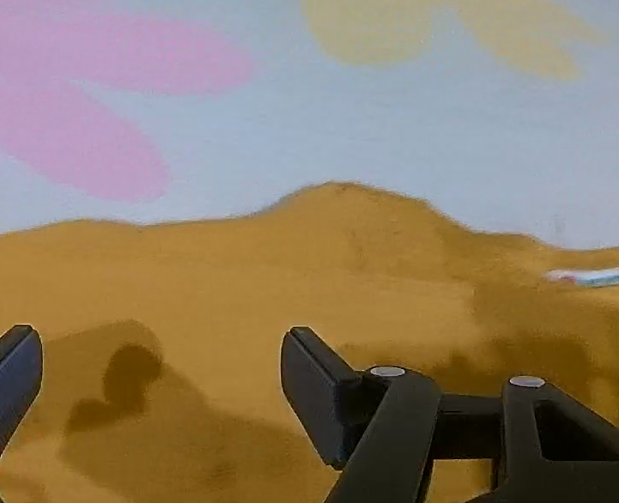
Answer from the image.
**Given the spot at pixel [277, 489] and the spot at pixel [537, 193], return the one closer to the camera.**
the spot at pixel [277, 489]

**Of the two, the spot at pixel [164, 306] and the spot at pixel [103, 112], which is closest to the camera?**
the spot at pixel [164, 306]

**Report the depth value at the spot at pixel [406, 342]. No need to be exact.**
0.24 meters

